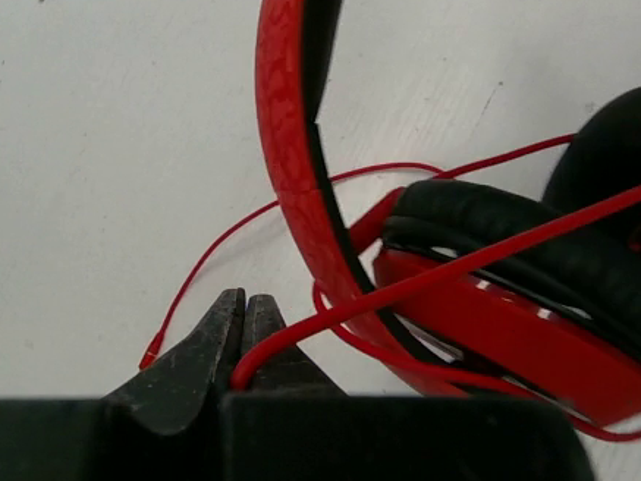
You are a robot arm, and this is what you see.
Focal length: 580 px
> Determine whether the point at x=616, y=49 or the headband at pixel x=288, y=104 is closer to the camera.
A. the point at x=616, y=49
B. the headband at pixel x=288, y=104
B. the headband at pixel x=288, y=104
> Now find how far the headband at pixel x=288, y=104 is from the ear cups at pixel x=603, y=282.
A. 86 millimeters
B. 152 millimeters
A. 86 millimeters
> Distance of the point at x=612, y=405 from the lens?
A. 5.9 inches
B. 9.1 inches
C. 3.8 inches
A. 5.9 inches
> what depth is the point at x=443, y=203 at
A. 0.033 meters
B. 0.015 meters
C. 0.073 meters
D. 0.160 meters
D. 0.160 meters
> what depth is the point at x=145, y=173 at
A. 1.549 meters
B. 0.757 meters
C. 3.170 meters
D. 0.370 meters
D. 0.370 meters
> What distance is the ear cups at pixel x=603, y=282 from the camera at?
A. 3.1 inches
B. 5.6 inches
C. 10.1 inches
B. 5.6 inches
